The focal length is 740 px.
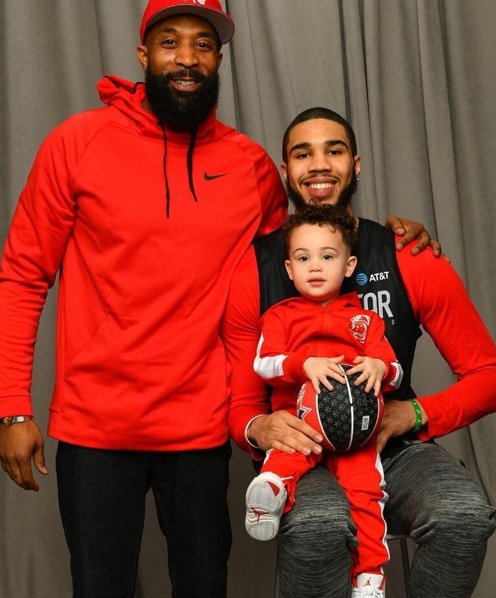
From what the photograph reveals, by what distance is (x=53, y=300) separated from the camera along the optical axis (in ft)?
8.85

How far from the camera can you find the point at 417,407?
5.70ft

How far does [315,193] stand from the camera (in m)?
1.91

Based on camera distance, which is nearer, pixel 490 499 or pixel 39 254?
pixel 39 254

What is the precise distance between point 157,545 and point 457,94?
6.79 feet

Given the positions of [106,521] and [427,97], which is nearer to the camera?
[106,521]

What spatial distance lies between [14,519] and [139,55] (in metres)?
1.69

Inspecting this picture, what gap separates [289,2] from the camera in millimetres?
2824

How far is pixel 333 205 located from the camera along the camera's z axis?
185 cm

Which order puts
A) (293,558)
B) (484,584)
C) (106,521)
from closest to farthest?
(293,558) < (106,521) < (484,584)

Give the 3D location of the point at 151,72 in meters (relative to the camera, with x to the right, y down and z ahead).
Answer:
(-0.24, -0.58, 1.89)

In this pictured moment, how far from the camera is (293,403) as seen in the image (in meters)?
1.76

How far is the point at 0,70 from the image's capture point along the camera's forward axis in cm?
266

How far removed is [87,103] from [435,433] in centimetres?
174

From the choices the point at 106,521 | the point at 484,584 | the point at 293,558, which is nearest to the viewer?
the point at 293,558

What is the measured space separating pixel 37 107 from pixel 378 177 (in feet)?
4.26

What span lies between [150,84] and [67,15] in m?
0.99

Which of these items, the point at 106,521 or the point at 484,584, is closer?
the point at 106,521

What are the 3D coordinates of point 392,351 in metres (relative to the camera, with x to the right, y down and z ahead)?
(0.33, 0.12, 1.67)

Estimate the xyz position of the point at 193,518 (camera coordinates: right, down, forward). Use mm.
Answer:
(-129, 520, 1763)

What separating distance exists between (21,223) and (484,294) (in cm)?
192

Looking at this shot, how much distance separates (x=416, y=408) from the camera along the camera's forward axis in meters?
1.74

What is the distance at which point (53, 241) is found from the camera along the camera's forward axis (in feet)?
5.92
